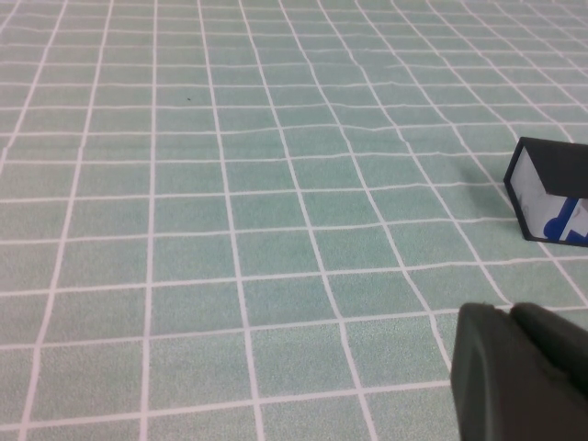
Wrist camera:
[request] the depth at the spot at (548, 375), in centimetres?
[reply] Around 8.2 cm.
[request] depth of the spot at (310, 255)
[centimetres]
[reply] The spot at (310, 255) sits about 33.3 cm away.
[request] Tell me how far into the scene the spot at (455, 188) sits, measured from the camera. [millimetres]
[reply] Maybe 399 mm.
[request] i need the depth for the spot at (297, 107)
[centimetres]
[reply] Its depth is about 48.0 cm.
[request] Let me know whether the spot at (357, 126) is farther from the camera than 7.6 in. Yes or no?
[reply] Yes.
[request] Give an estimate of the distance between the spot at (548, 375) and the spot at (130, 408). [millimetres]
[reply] It comes to 206 mm.
